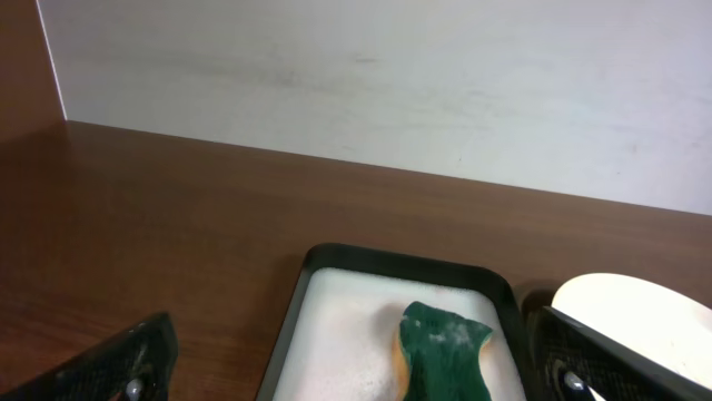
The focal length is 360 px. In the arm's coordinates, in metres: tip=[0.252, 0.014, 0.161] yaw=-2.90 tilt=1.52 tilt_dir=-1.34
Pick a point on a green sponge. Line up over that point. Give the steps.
Green sponge: pixel (441, 340)
Going straight down, the gripper lands: below the image
Offset right in the image: about 0.080 m
Offset up in the image: about 0.115 m
Image right, in the arm's axes = (cos(yaw), sin(yaw)) = (cos(-2.90), sin(-2.90)) = (-0.971, -0.239)
Image up, in the arm's axes = (-sin(yaw), cos(yaw)) = (0.239, -0.971)
Move = offset right * image right + offset up * image up = 0.080 * (-0.971, -0.239) + 0.115 * (0.239, -0.971) = (-0.050, -0.131) m
Goal = tip + move = (0.252, 0.014) + (-0.050, -0.131) = (0.202, -0.117) m
Distance to move = sqrt((-0.050)^2 + (-0.131)^2) = 0.140 m
Lined up already (within 0.02 m)? 0.140 >= 0.02, so no
